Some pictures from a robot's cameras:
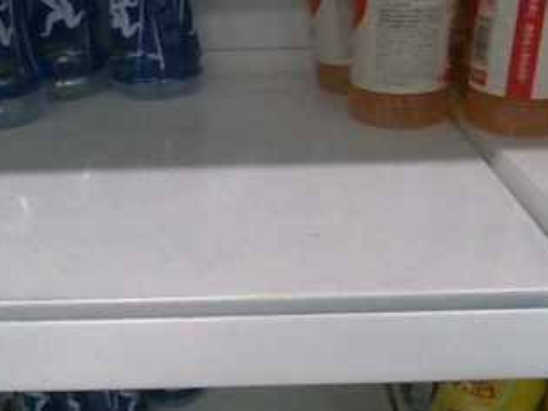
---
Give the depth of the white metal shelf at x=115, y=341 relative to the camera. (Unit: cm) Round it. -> 27 cm
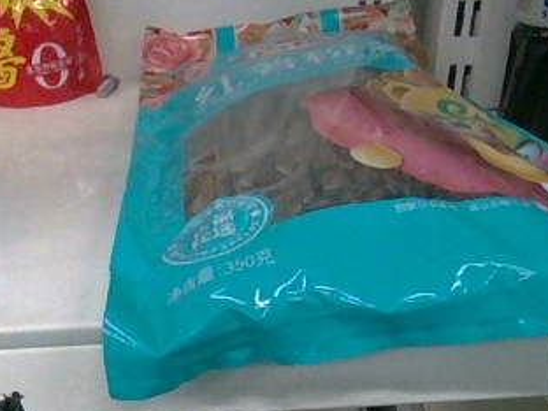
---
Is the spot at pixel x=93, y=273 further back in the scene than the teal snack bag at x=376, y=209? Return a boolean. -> true
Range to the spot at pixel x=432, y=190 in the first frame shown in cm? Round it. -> 37 cm
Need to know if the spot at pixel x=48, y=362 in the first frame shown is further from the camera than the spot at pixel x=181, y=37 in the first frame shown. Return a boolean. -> false
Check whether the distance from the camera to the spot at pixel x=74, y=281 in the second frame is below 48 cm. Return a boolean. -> true
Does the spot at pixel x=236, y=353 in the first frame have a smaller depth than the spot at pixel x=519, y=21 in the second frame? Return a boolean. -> true
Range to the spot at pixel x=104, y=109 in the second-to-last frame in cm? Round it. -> 50 cm
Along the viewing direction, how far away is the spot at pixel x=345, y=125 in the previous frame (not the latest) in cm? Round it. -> 46 cm
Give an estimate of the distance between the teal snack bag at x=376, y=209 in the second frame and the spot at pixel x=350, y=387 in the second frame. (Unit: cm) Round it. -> 6 cm
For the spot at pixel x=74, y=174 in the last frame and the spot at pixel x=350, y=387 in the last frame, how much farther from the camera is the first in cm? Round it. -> 14 cm
